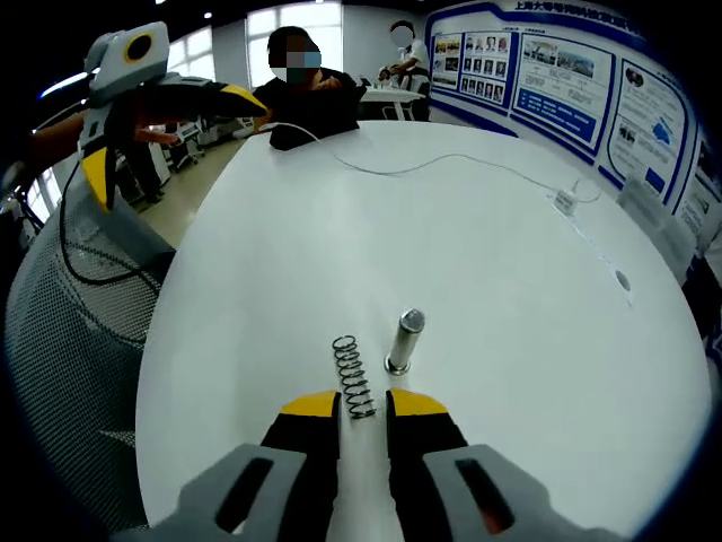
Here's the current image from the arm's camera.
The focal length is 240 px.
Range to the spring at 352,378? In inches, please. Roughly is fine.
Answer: Estimated at 5 inches.
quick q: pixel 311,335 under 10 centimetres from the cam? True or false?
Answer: false
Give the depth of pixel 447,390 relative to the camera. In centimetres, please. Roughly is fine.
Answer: It's about 13 centimetres away.
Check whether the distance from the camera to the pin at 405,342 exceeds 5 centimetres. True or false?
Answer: true
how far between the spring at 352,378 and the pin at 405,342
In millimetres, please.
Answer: That's roughly 51 millimetres.
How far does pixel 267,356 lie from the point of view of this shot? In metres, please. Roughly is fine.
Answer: It's 0.15 metres away.
